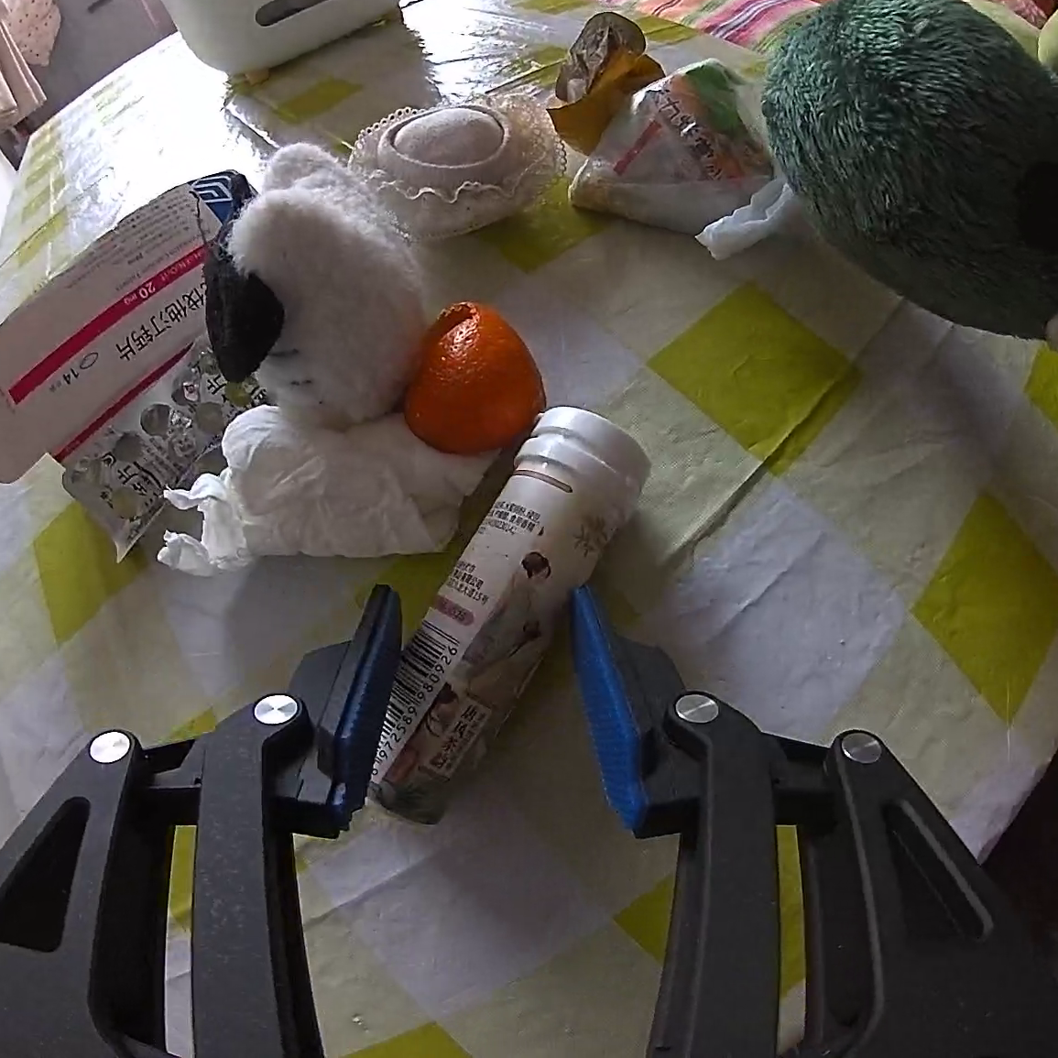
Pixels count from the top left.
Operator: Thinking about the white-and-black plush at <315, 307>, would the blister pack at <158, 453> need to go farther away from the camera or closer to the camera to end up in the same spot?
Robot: closer
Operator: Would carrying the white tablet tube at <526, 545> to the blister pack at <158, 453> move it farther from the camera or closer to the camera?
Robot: farther
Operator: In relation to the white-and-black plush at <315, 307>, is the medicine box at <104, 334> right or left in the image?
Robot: left
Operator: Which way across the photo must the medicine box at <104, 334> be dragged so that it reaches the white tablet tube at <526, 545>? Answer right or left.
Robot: right
